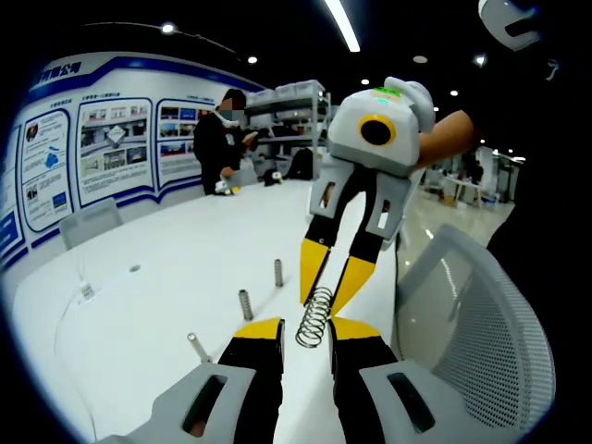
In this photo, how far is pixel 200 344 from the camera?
0.183m

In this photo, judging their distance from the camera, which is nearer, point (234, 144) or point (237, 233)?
point (237, 233)

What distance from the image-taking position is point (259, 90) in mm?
3100

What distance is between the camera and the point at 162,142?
173.0 cm

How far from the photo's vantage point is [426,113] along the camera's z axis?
0.365 ft

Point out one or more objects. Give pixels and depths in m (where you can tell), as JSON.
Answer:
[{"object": "table", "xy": [208, 227], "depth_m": 0.682}, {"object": "spring", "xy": [314, 317]}]

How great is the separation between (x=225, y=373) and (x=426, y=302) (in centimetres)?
31.4

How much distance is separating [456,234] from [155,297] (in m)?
0.571

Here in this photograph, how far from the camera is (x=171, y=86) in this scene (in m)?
1.533

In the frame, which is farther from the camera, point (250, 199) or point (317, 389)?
point (250, 199)

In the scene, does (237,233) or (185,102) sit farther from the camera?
(185,102)

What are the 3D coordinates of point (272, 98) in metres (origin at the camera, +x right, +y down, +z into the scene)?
(-0.408, -1.782, 2.288)

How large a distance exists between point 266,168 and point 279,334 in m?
2.744

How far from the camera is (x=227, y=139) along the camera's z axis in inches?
56.30

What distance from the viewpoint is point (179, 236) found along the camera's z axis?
59.5cm

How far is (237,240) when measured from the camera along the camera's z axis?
572 mm

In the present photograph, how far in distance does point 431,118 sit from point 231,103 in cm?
168.2

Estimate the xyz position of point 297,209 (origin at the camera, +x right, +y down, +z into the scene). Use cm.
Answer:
(-2.0, -7.8, 89.3)
